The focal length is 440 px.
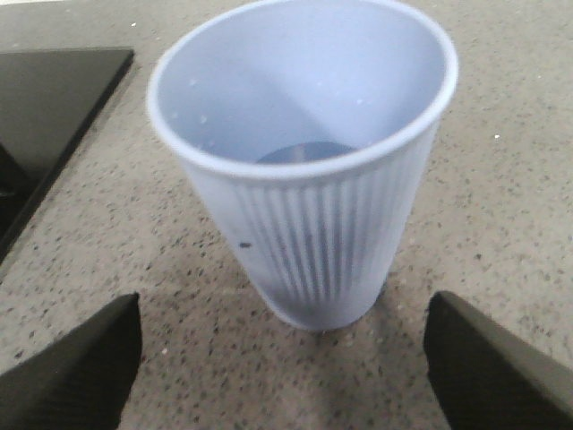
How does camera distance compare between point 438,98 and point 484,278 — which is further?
point 484,278

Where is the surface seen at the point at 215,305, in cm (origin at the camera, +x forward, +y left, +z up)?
(19.8, 3.4, -4.5)

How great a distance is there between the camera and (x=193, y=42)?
0.465 feet

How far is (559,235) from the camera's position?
0.201 m

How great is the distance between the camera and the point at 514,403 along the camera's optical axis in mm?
77

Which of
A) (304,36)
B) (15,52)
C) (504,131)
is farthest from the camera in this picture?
(15,52)

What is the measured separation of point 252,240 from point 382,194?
4.0cm

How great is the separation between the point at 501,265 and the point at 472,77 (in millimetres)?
144

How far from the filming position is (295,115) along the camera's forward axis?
0.571ft

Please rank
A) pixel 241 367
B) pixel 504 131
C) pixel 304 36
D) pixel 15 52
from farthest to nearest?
pixel 15 52, pixel 504 131, pixel 241 367, pixel 304 36

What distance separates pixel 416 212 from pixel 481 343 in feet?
0.445

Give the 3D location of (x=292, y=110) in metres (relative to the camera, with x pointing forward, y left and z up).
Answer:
(0.173, -0.001, 0.037)

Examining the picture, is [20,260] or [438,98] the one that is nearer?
[438,98]

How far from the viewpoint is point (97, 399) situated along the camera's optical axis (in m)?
0.085

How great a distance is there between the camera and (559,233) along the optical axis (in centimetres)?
20.2

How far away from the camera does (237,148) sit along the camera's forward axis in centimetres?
16.7

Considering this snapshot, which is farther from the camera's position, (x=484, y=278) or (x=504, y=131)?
(x=504, y=131)

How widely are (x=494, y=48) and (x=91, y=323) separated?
1.011 ft

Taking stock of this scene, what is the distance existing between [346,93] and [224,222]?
0.071 m

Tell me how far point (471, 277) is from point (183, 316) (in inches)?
5.05

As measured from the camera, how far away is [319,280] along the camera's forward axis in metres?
0.142

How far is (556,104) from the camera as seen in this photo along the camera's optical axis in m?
0.259

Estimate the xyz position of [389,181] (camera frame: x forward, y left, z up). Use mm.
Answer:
(107, -24, 6)
